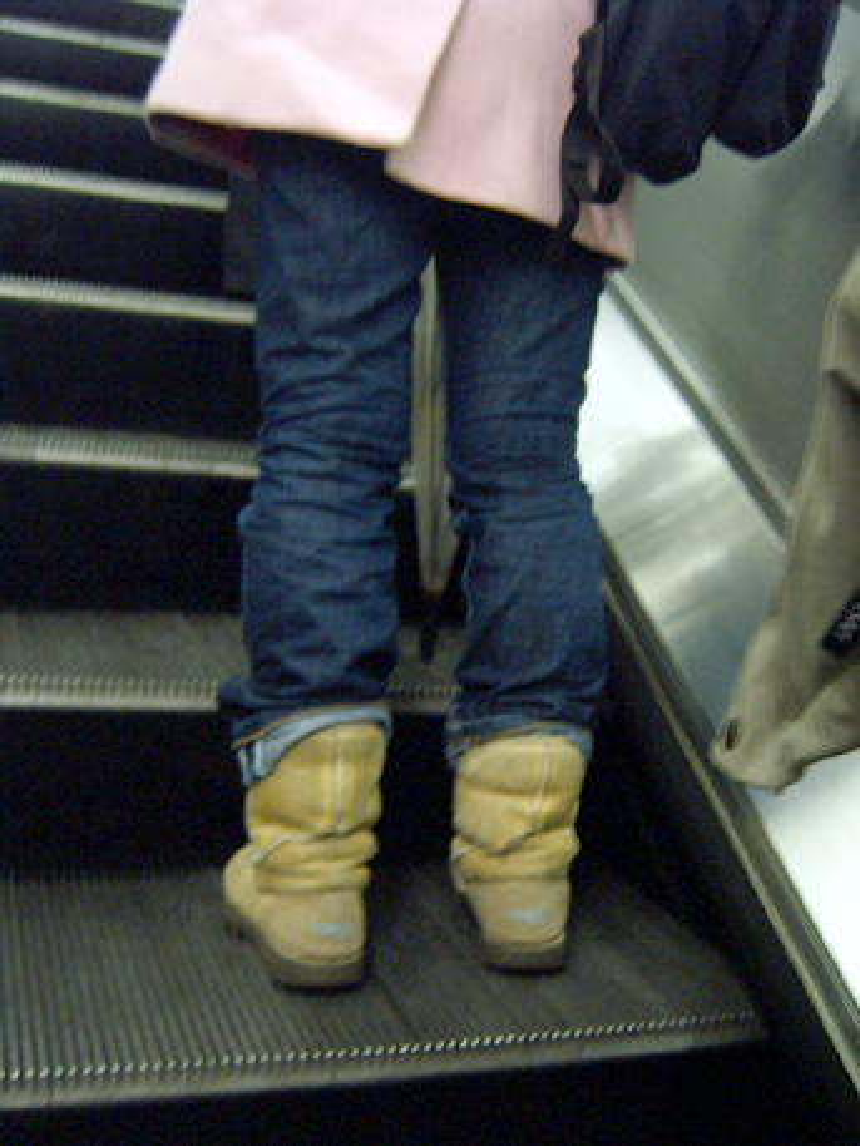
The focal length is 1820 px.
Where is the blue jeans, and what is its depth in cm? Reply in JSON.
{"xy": [364, 447], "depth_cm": 163.5}
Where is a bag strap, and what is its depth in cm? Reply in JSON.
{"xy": [587, 144], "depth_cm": 157.3}
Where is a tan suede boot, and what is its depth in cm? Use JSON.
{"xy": [309, 858], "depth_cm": 160.3}
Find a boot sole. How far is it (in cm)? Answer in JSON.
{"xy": [294, 966], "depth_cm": 158.9}
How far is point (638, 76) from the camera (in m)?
1.522
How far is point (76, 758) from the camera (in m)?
1.760
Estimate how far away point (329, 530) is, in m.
1.605
